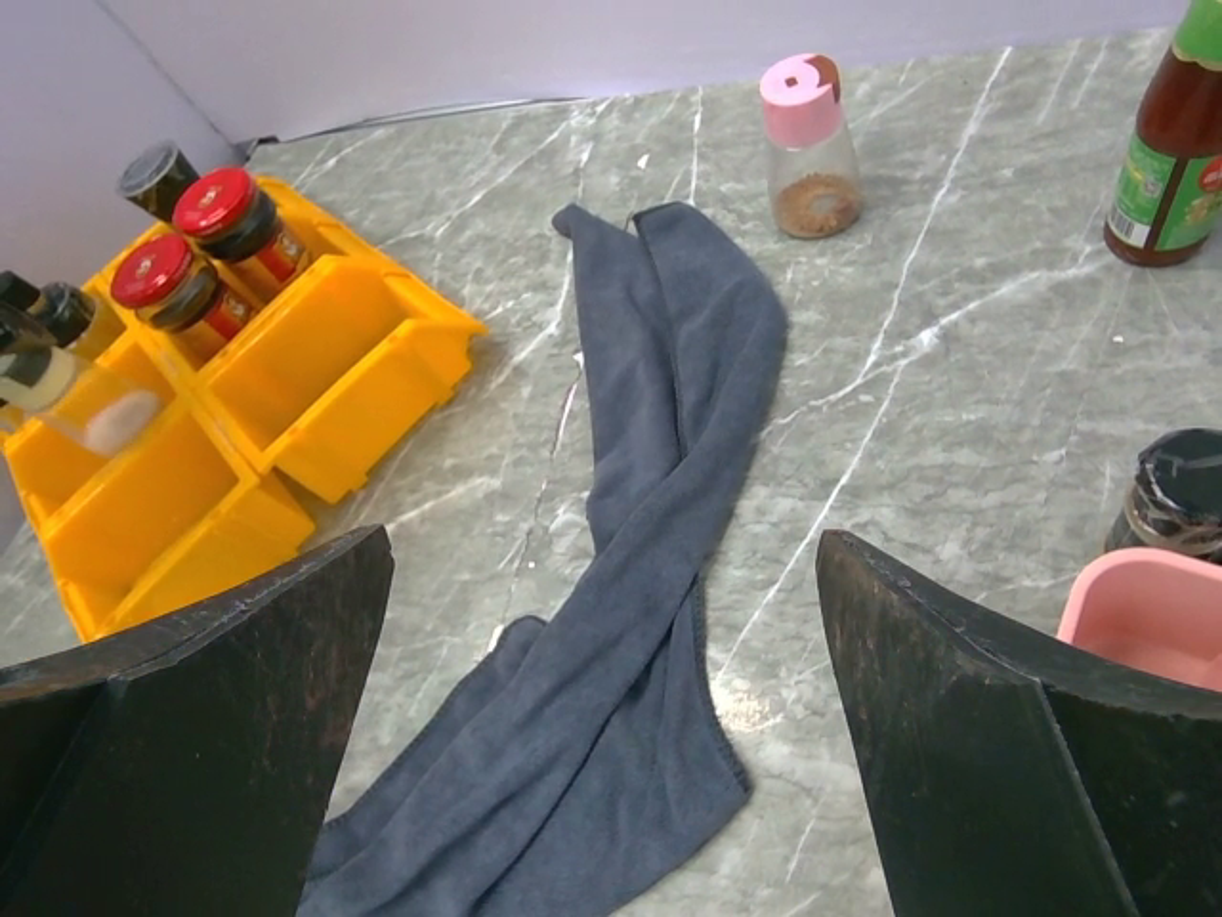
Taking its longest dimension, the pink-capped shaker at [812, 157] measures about 4.5 in.
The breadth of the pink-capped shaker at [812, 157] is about 2.1 in.
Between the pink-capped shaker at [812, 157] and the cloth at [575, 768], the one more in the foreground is the cloth.
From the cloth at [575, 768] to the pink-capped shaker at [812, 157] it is 15.4 in.
